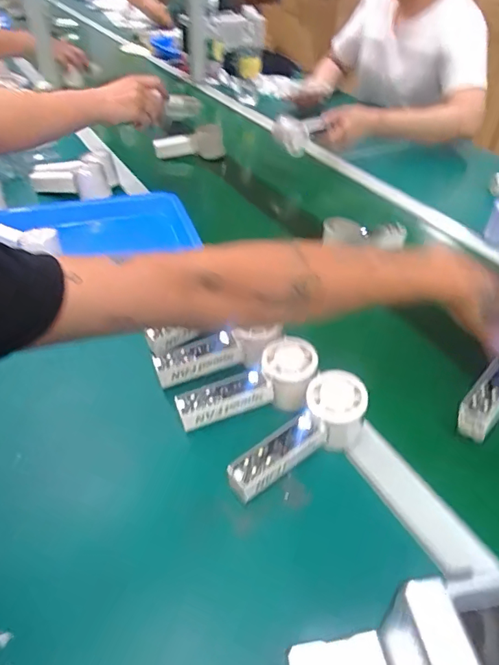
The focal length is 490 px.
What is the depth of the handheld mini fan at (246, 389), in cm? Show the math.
Opposite edges: (184, 430), (317, 355)
Actual size ≈ 15.8 cm
Apparent size = √((317 − 184)² + (430 − 355)²) = 153 px
Depth = focal length × actual size ÷ apparent size = 490 × 15.8 ÷ 153 = 50.6 cm
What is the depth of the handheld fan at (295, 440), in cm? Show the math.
Opposite edges: (361, 381), (243, 503)
Actual size ≈ 15.8 cm
Apparent size = √((361 − 243)² + (503 − 381)²) = 170 px
Depth = focal length × actual size ÷ apparent size = 490 × 15.8 ÷ 170 = 45.5 cm
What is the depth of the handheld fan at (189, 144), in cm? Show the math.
Opposite edges: (155, 156), (222, 139)
Actual size ≈ 15.4 cm
Apparent size = √((222 − 155)² + (156 − 139)²) = 69 px
Depth = focal length × actual size ÷ apparent size = 490 × 15.4 ÷ 69 = 109.4 cm
